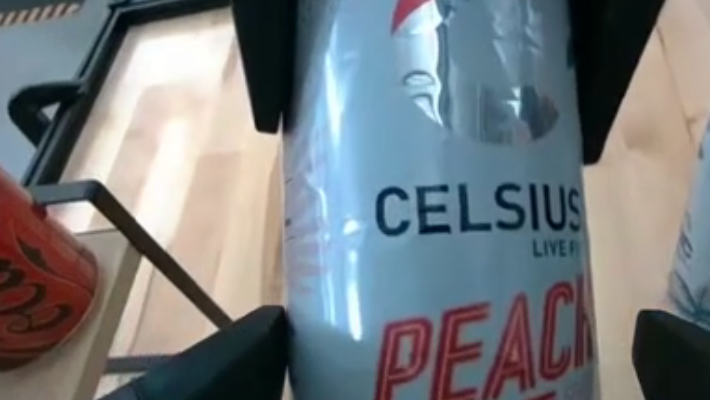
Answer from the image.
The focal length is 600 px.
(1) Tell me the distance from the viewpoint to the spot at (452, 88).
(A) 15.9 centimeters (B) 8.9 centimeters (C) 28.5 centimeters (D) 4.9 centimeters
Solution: B
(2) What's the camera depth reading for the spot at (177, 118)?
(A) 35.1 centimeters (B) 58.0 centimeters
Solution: B
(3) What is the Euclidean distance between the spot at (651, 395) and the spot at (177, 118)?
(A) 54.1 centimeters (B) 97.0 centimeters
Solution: A
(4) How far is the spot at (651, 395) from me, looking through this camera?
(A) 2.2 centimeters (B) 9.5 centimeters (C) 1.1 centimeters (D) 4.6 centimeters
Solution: B
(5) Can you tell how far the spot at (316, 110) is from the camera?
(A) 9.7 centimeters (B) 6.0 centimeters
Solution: A
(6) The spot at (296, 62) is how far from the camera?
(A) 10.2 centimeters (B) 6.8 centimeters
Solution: A
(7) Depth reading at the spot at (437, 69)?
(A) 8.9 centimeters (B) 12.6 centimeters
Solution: A
